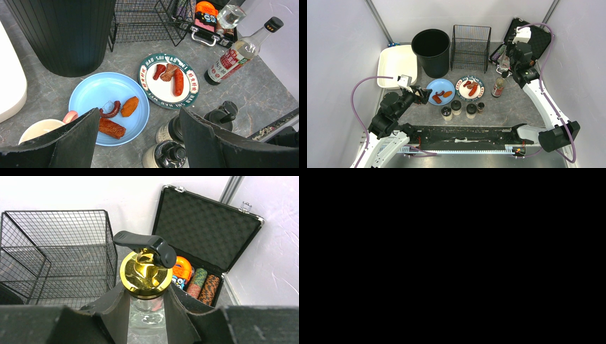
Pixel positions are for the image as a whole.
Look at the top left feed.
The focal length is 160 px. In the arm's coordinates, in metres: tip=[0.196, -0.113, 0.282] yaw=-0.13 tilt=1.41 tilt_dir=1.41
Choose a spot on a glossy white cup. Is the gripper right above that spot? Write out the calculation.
Glossy white cup: at (40, 130)
Spot straight below the gripper: (113, 156)
Error right in the image ~ -0.139 m
Error up in the image ~ 0.024 m
Image right, in the arm's axes = (cos(yaw), sin(yaw)) = (cos(-0.13), sin(-0.13)) = (0.992, -0.130)
Image up, in the arm's axes = (-sin(yaw), cos(yaw)) = (0.130, 0.992)
Move = error right * image right + error up * image up = -0.139 * (0.992, -0.130) + 0.024 * (0.130, 0.992) = (-0.135, 0.042) m
Goal = tip + move = (0.196, -0.113) + (-0.135, 0.042) = (0.061, -0.071) m
Distance to move = sqrt((-0.135)**2 + 0.042**2) = 0.141 m
Lined up (within 0.02 m)? 0.141 >= 0.02, so no
